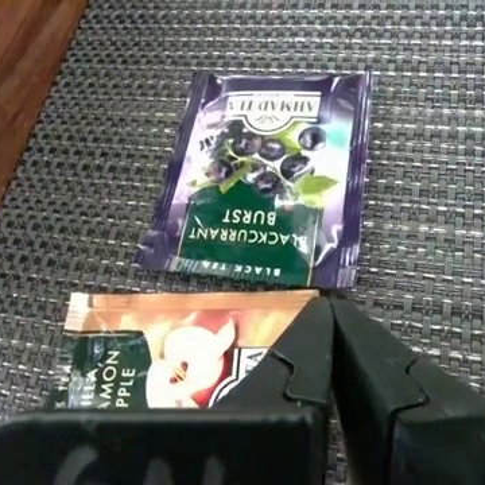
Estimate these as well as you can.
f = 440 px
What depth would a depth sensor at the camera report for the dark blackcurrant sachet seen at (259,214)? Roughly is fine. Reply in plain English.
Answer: The range from the camera to the dark blackcurrant sachet seen at (259,214) is 13 cm.
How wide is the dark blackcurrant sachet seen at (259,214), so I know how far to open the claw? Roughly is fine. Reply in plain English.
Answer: The dark blackcurrant sachet seen at (259,214) is approximately 6 cm in width.
